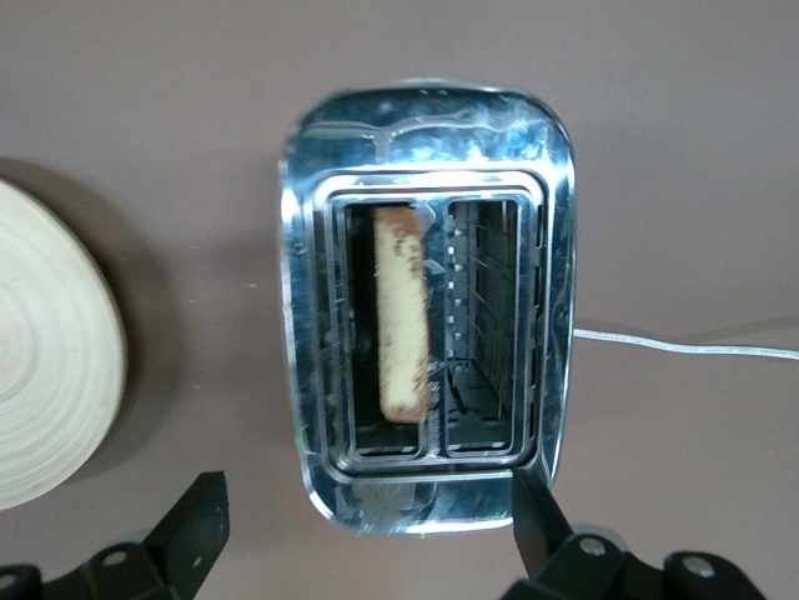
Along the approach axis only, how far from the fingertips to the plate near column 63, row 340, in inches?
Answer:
Roughly 9.7 inches ahead of the tips.
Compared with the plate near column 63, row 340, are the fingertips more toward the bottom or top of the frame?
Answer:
The fingertips are nearer the bottom of the frame than the plate near column 63, row 340.
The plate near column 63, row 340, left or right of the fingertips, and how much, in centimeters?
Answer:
About 27.4 centimeters left.
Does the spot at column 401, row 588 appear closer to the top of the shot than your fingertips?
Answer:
No.
